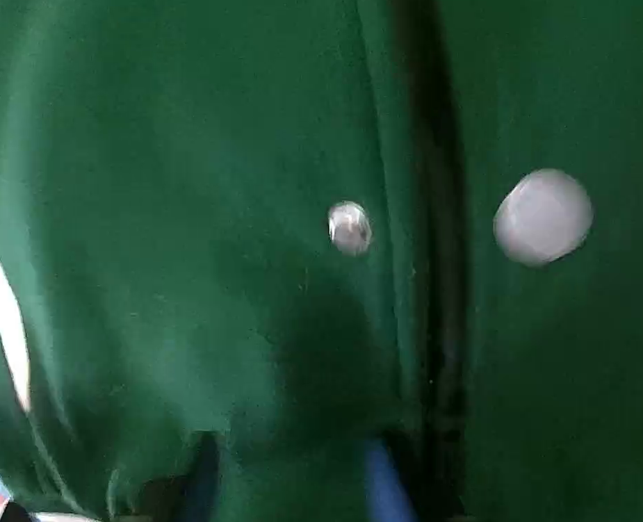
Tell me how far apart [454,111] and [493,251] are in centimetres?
2.7

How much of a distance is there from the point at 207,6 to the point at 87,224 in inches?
2.44

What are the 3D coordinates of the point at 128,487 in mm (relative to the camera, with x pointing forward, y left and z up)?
(120, 66, -76)

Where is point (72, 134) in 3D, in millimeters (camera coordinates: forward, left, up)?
(94, 63, 35)

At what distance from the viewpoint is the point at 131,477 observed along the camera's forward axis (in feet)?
0.393

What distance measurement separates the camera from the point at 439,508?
0.070 metres

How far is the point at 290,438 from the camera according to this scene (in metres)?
0.099

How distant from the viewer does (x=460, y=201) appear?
0.251ft

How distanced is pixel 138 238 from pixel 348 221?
51 mm

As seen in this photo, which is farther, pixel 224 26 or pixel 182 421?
pixel 182 421

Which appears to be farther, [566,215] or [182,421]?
[182,421]

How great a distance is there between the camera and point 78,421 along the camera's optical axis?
0.123m

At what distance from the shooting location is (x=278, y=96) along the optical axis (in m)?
0.078

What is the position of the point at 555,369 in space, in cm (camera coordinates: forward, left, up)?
(7.8, -4.9, -2.1)

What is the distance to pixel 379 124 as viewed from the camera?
0.075 metres

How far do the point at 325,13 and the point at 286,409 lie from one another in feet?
0.284

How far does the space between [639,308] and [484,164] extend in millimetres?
44

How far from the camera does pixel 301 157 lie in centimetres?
8.0

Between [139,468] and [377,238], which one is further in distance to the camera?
[139,468]

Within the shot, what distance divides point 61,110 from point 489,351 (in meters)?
0.119

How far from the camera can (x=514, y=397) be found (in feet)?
0.268
